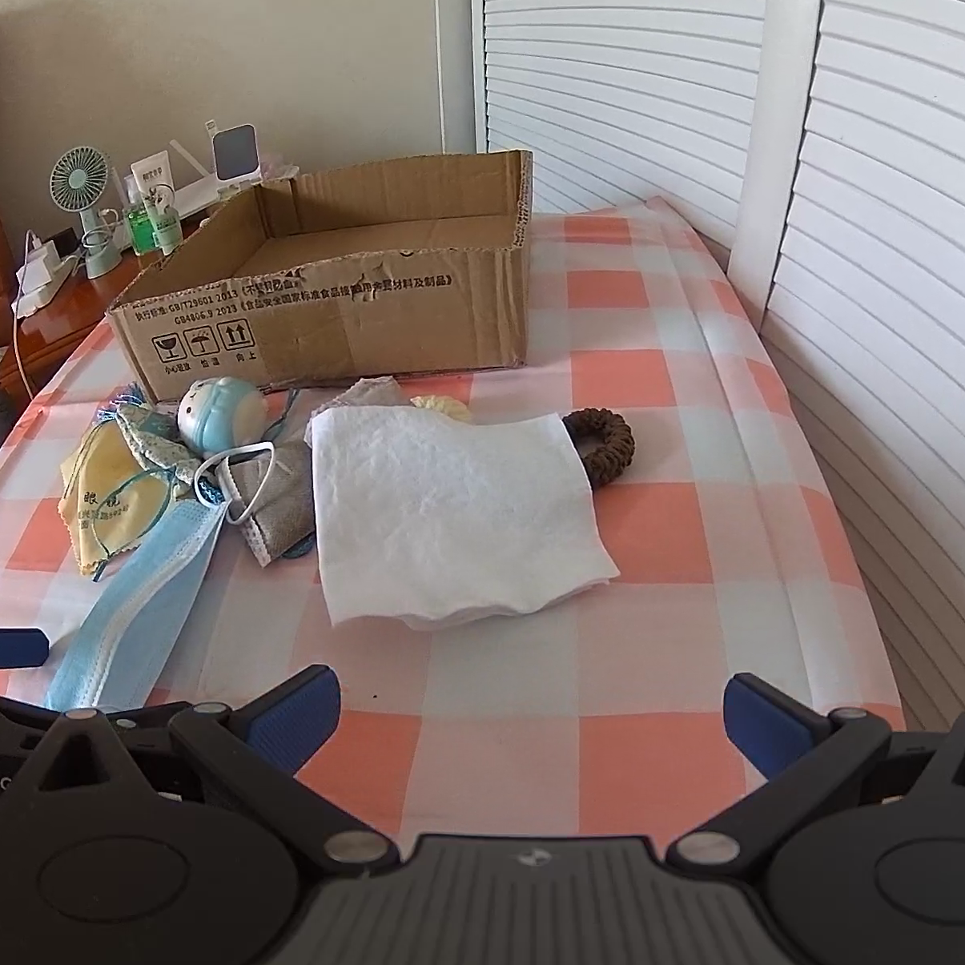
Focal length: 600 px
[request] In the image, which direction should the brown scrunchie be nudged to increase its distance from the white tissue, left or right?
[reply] Right
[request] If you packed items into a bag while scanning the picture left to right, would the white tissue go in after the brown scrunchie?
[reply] No
